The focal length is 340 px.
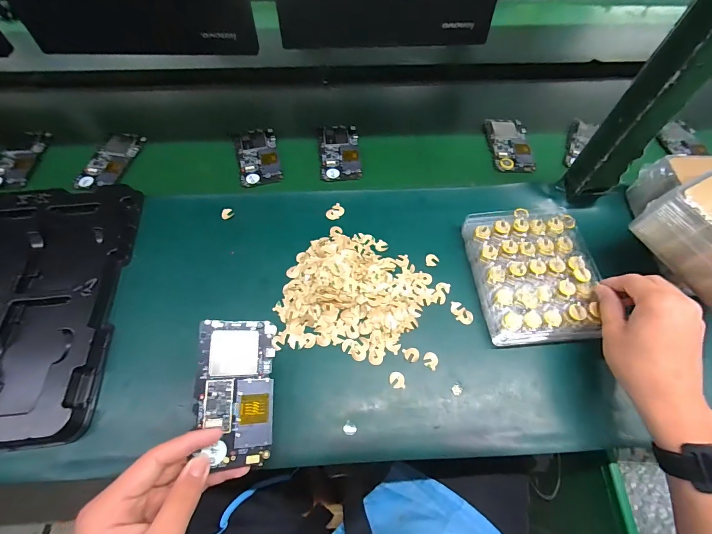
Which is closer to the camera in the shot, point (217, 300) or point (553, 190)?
point (217, 300)

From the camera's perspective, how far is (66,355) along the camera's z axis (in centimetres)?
37.3

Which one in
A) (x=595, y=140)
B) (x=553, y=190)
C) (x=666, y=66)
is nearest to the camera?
(x=666, y=66)

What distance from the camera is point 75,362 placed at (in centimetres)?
36.7

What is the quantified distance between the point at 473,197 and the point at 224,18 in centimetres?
51.6

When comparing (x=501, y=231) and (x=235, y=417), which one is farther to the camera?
(x=501, y=231)

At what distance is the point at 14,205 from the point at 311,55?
0.59 meters

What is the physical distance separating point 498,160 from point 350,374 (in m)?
0.42

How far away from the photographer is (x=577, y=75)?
2.448 ft

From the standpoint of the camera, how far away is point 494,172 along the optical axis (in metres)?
0.54

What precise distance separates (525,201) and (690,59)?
0.707 feet

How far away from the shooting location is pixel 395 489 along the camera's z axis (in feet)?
1.59

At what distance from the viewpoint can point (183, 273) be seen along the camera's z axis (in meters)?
0.43

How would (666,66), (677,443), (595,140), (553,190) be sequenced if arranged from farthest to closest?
1. (553,190)
2. (595,140)
3. (666,66)
4. (677,443)

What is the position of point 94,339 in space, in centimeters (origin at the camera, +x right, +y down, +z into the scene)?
(-29.5, 8.2, 38.4)

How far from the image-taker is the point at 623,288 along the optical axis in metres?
0.36

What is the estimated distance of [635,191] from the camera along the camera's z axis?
48.4 cm

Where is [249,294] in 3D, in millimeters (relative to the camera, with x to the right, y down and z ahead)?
(-134, 35, 428)

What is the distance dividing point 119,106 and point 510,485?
99.8 centimetres

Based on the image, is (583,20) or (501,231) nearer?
(501,231)

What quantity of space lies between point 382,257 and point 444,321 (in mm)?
115

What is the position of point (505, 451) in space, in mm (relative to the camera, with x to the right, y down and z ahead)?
(153, 189, 338)

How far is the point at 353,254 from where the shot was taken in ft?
1.48
